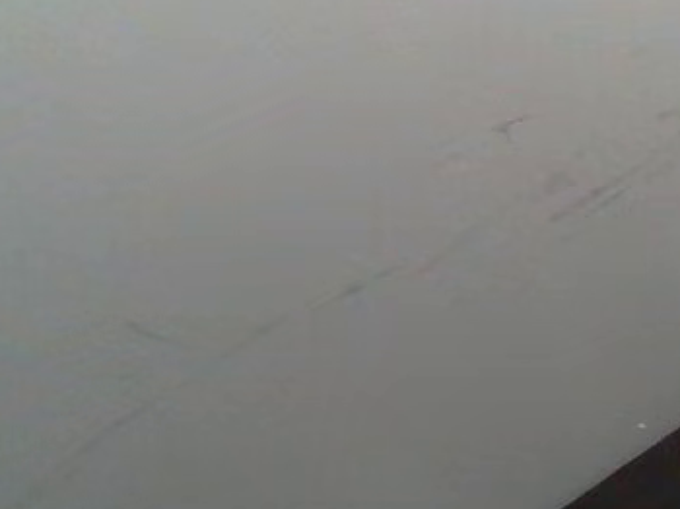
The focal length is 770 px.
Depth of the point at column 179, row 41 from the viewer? About 34.9 centimetres
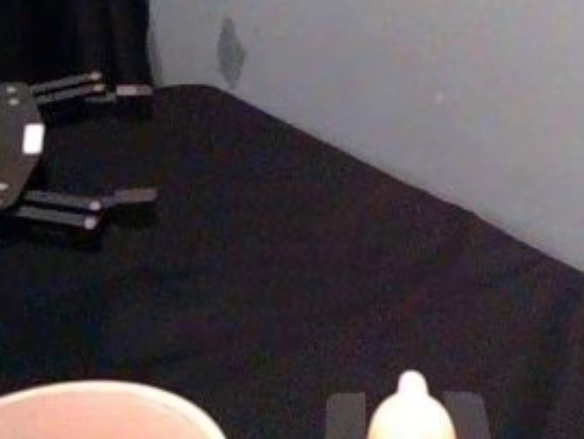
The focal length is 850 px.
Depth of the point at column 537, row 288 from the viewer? About 48.9 centimetres
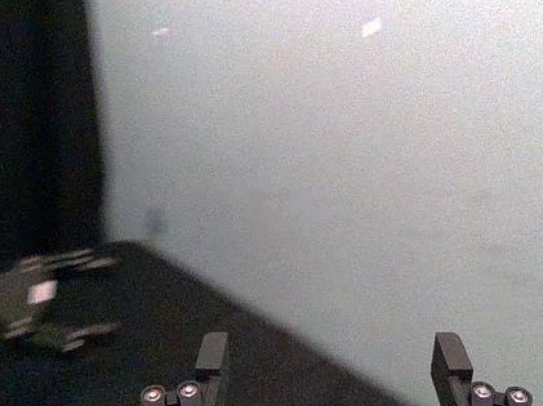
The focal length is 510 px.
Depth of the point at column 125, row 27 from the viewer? About 89.2 centimetres
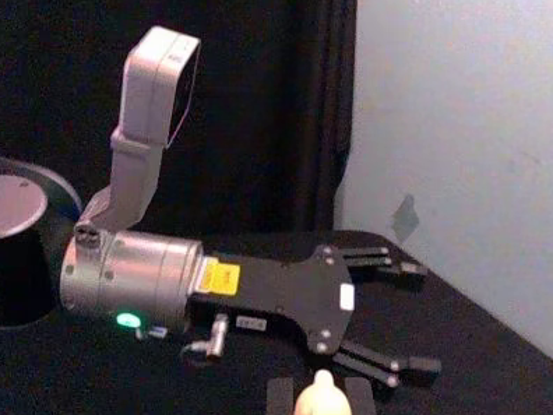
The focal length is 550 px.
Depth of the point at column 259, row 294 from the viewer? About 32.9 centimetres
